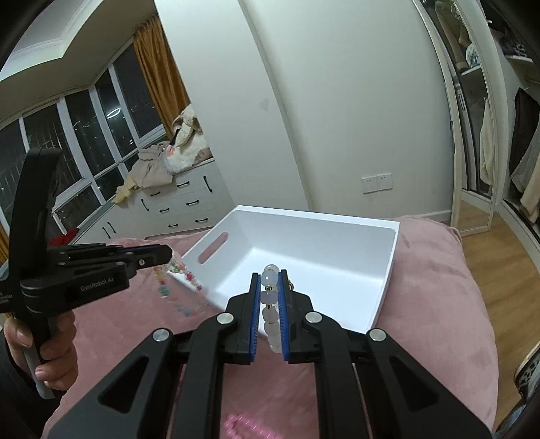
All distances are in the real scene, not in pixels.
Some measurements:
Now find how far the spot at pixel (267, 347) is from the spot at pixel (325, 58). 1.035 meters
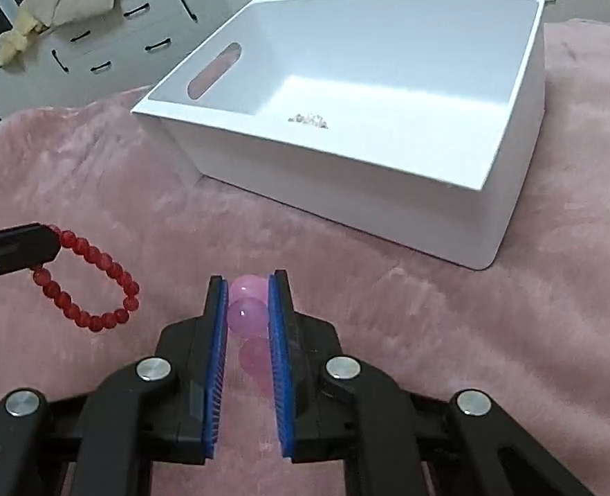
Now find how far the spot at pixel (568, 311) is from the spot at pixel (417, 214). 0.104 meters
